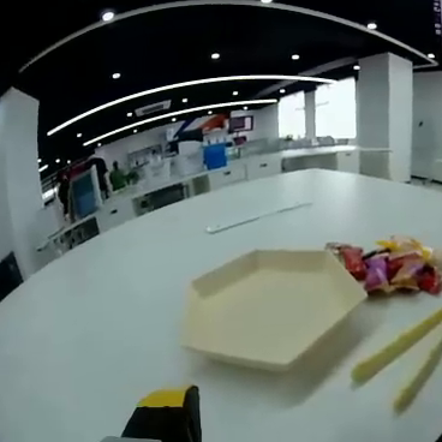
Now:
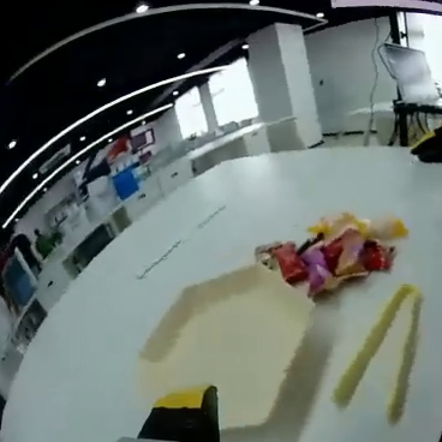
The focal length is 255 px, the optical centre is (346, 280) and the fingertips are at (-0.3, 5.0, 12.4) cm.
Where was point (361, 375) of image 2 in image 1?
[384, 366]
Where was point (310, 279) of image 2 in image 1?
[367, 279]
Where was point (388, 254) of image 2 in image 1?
[441, 281]
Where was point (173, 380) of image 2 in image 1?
[215, 319]
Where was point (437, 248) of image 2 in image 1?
out of view
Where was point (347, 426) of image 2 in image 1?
[356, 403]
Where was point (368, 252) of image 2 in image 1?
[424, 274]
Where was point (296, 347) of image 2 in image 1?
[334, 322]
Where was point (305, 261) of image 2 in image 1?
[367, 264]
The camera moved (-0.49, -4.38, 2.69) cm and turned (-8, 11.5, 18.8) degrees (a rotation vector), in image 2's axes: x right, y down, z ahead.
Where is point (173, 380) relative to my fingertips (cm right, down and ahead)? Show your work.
Same point in image 1: (215, 319)
Lens distortion: too large to triangulate
Estimated depth ≈ 21.9 cm
Right of the camera ≈ -19.3 cm
Down from the camera ≈ 11.1 cm
From the fingertips = (right, down, depth) - fingertips = (-19.3, 11.1, 21.9) - (-0.3, 5.0, 12.4) = (-19.0, 6.1, 9.5) cm
Is that point where the fingertips would close? no
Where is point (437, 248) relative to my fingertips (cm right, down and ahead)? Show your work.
Same point in image 1: out of view, so can't triangulate
Estimated depth ≈ 32.3 cm
Right of the camera ≈ 12.1 cm
Down from the camera ≈ -4.3 cm
From the fingertips = (right, down, depth) - fingertips = (12.1, -4.3, 32.3) - (-0.3, 5.0, 12.4) = (12.4, -9.3, 19.9) cm
Is that point where the fingertips would close? no
